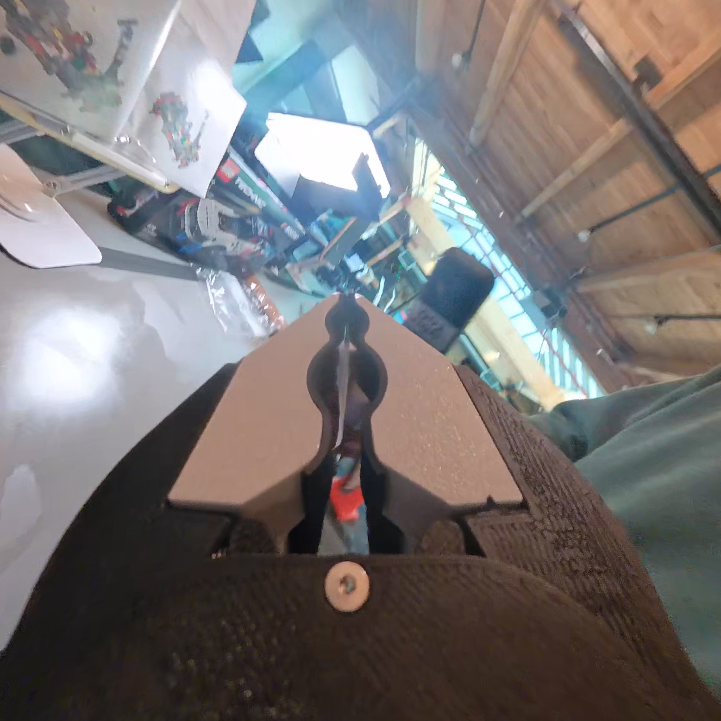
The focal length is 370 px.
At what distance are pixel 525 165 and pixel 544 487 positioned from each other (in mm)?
5634

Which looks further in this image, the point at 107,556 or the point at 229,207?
the point at 229,207

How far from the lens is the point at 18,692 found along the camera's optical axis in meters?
0.046

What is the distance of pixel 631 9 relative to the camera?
2.316m

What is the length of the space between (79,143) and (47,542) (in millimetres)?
413

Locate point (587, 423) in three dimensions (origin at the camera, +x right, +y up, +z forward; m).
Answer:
(0.262, -0.069, 0.449)

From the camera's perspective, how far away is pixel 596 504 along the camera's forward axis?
68mm

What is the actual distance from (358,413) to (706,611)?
226 millimetres

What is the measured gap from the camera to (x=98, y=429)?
0.421 metres

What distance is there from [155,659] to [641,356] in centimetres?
633.2

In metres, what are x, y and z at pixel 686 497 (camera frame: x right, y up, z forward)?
(0.226, -0.092, 0.276)

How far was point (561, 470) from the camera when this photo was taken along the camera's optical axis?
0.074 metres

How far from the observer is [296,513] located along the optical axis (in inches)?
2.88

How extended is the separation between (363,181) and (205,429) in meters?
0.800

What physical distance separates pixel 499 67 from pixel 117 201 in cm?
414.6

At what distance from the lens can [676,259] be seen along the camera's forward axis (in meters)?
3.338

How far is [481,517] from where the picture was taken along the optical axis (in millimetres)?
66

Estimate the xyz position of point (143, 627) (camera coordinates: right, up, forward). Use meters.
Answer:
(-0.027, -0.033, 0.048)

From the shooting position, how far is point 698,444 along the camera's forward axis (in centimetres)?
30.1
